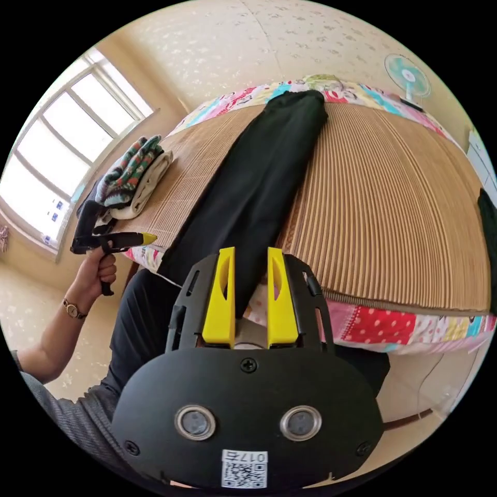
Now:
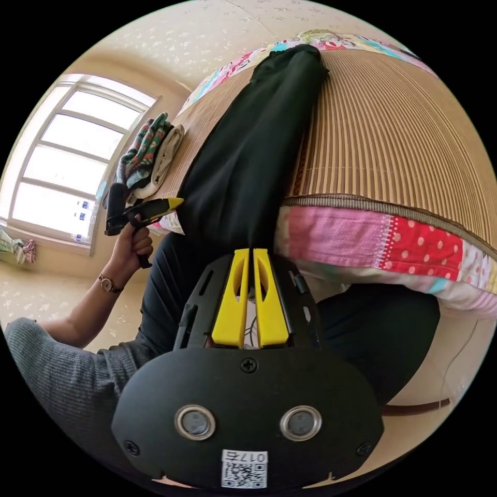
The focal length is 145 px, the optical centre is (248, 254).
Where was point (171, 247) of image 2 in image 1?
[145, 286]
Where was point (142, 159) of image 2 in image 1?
[126, 182]
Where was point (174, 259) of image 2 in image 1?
[148, 300]
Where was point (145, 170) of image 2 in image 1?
[127, 195]
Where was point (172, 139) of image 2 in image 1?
[159, 165]
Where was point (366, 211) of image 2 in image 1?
[336, 302]
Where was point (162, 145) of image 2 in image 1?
[149, 170]
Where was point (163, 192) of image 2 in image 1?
[142, 223]
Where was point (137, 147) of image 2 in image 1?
[124, 167]
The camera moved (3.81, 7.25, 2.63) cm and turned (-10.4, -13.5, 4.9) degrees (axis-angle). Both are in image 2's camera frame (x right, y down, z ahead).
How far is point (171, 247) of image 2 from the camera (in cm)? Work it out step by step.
Match in image 1: (145, 286)
Lens distortion: too large to triangulate
Depth ≈ 45.8 cm
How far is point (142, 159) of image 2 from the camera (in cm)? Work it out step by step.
Match in image 1: (126, 182)
Lens distortion: too large to triangulate
Depth ≈ 42.5 cm
